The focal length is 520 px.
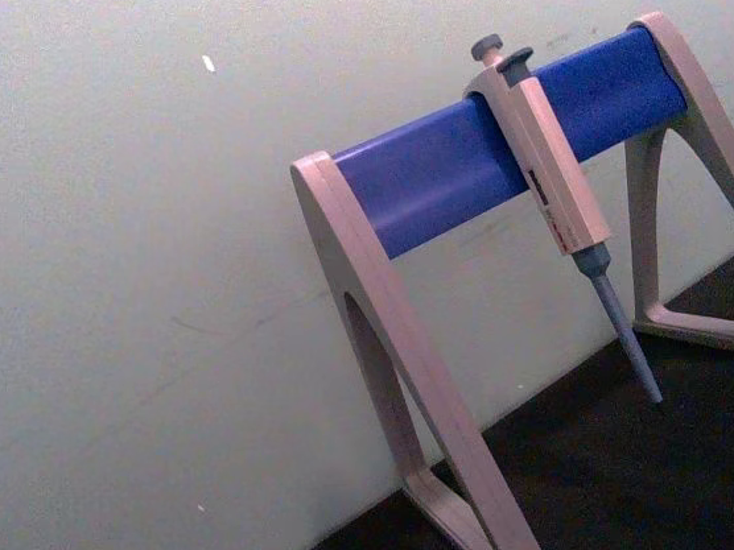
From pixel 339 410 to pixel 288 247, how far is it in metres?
0.134

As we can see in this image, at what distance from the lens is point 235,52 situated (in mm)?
331

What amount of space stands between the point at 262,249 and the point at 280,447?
15.2cm

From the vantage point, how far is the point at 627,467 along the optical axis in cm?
27.5

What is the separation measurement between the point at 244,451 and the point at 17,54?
29.3cm

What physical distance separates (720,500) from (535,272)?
22.8 centimetres

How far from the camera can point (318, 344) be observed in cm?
38.8

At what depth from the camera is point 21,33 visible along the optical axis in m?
0.292

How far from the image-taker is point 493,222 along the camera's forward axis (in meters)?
0.412

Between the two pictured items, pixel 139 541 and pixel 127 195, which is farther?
pixel 139 541

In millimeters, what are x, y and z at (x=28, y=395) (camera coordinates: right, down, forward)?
(-217, 77, 331)

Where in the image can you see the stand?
(473, 169)

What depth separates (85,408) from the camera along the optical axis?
34.3 cm

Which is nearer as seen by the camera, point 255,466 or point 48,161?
point 48,161

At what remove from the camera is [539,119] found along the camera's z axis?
0.199 meters

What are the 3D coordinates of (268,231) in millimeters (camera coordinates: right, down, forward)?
(-68, -30, 360)

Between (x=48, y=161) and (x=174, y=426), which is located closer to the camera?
(x=48, y=161)

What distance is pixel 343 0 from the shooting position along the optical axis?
1.132 ft
